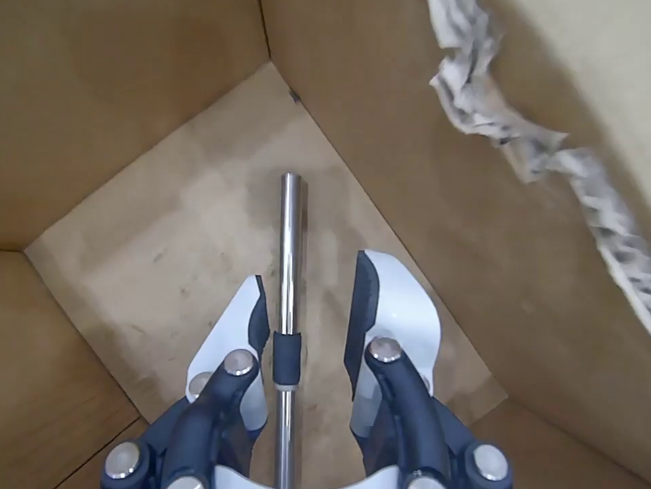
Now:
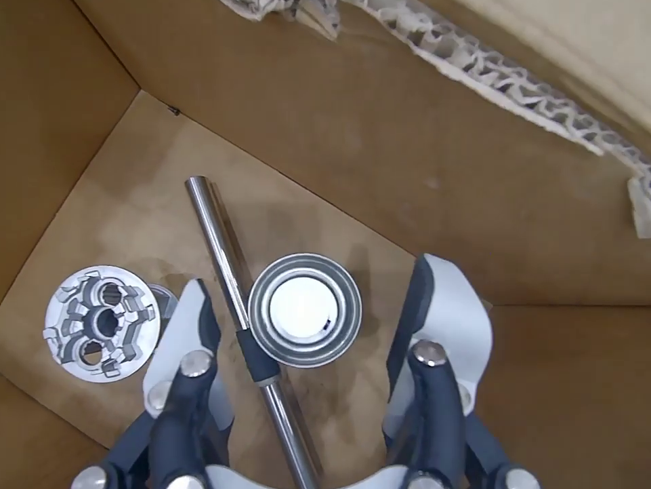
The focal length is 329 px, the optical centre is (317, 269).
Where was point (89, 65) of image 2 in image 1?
[242, 31]
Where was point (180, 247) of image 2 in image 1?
[252, 232]
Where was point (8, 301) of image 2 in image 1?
[73, 216]
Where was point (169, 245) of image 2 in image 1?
[242, 225]
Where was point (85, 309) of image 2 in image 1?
moved
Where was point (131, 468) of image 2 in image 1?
on the gripper
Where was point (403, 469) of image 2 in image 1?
on the gripper
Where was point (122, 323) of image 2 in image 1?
moved
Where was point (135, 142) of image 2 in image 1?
[246, 113]
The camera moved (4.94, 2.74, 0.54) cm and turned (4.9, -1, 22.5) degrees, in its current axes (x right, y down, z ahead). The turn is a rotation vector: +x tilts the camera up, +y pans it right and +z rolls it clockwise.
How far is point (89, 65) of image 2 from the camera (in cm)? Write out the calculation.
Match in image 1: (242, 31)
Lens distortion: too large to triangulate
Depth by eye ≈ 18.6 cm
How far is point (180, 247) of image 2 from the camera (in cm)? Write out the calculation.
Match in image 1: (252, 232)
Lens distortion: small
With the camera's turn undone = (252, 232) rotated by (-4.9, 1, -22.5) degrees = (254, 286)
Parallax in x = 254 − 180 = 74 px
Pixels from centre = 254 − 317 = -63 px
Depth = (focal length × move right − pixels from centre × move ahead) / parallax = (329 × 4.94 − (-63) × 0.54) / 74 = (1625.26 − (-34.02)) / 74 = 1659.28 / 74 = 22.4 cm
